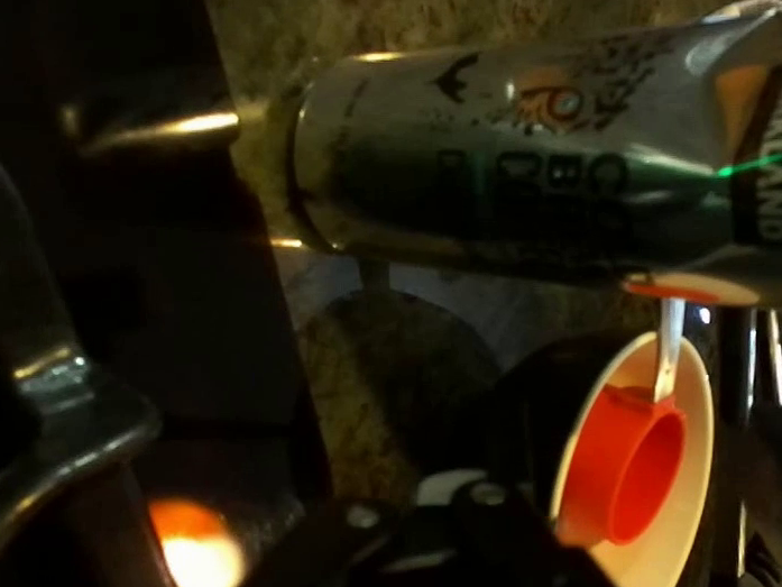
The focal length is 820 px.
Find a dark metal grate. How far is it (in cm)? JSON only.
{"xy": [91, 407], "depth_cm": 14.0}
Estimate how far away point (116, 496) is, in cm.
16.3
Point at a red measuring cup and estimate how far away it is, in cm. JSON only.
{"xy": [596, 464], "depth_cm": 26.7}
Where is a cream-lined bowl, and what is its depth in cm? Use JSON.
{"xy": [652, 572], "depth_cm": 30.3}
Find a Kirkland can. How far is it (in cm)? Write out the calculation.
Pixel: (568, 172)
Edge pixels: (603, 284), (612, 33)
Size in the image = sqrt((612 - 603)**2 + (284 - 33)**2) = 251 px
True size ~ 5.4 cm
Distance = focal length * true size / size in the image = 820 * 5.4 / 251 = 17.6 cm
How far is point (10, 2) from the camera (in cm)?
16.4
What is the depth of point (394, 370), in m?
0.265
